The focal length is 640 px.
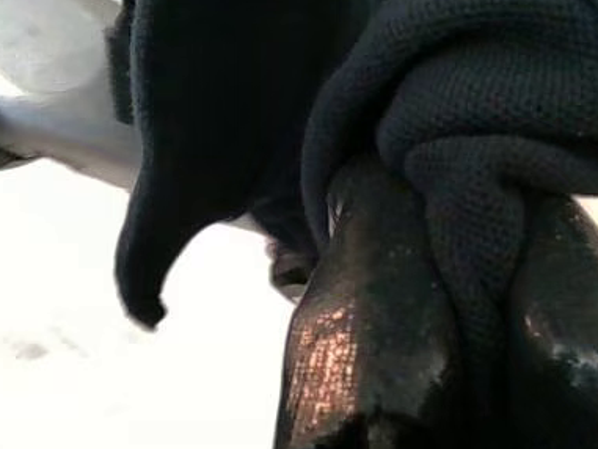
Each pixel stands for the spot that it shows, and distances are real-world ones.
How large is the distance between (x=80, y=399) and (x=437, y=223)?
94.8 centimetres

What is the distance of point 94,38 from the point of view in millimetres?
299

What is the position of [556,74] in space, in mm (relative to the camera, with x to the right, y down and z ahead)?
(25, -15, 59)

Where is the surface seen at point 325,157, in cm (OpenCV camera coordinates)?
(0.4, -0.8, 8.1)

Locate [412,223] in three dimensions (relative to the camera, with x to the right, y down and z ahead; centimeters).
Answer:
(1.2, 0.0, 6.4)

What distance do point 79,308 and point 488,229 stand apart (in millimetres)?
984

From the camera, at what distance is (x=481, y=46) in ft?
0.21

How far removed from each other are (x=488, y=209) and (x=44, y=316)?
1.01 m

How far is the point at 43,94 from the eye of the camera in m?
0.29

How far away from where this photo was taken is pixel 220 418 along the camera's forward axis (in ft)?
2.83

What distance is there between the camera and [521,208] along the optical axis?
0.06 meters

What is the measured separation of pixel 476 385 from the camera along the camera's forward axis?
0.06 m

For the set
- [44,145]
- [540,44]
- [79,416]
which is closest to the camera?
[540,44]

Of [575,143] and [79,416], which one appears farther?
[79,416]

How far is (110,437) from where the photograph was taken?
89.4 centimetres

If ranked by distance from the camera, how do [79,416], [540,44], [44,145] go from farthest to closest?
1. [79,416]
2. [44,145]
3. [540,44]

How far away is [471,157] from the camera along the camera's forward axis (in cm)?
6.1

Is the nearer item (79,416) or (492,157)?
(492,157)

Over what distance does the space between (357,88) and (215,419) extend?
0.84m

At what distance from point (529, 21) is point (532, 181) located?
1.6cm

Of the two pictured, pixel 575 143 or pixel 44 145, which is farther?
pixel 44 145

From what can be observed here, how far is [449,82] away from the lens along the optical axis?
6.3 cm
